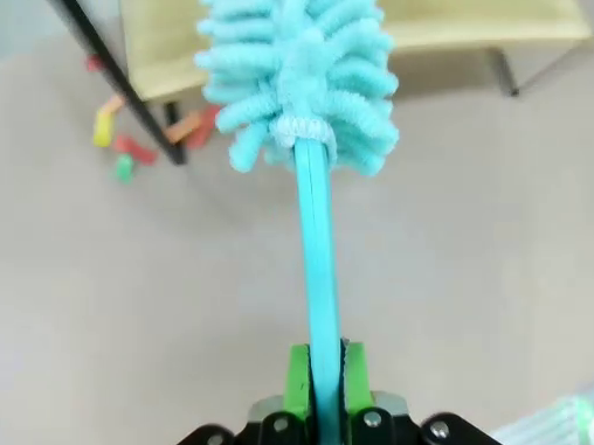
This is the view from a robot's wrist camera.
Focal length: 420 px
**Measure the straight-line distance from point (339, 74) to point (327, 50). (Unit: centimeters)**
Around 1.0 cm

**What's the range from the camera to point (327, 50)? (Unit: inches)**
Around 5.0 in

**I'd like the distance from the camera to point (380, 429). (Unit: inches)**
Around 3.7 in

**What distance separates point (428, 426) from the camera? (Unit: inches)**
Around 3.7 in

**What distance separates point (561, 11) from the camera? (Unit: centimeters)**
Around 30.9 cm

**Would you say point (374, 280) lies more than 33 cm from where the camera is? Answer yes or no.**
Yes

